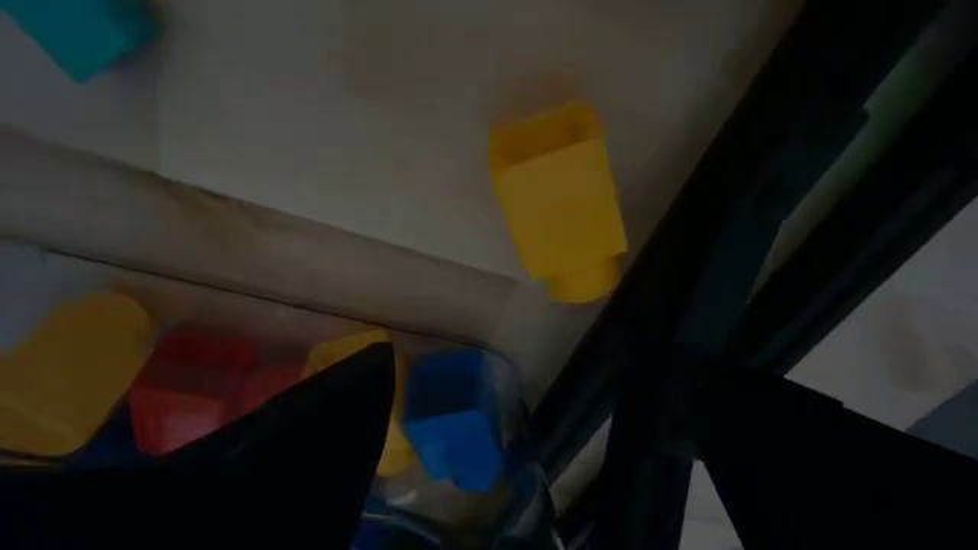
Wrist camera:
- Project the centers of the black frame rail at (734,229) and the yellow block at (561,199) onto the image's horizontal axis. Which end of the resulting interval, right or left, comes from the black frame rail at (734,229)?
Options: right | left
- right
- If a reach ended at the yellow block at (561,199) instead of the black frame rail at (734,229), which way must the arm go to fix it, left or right?
Options: left | right
- right
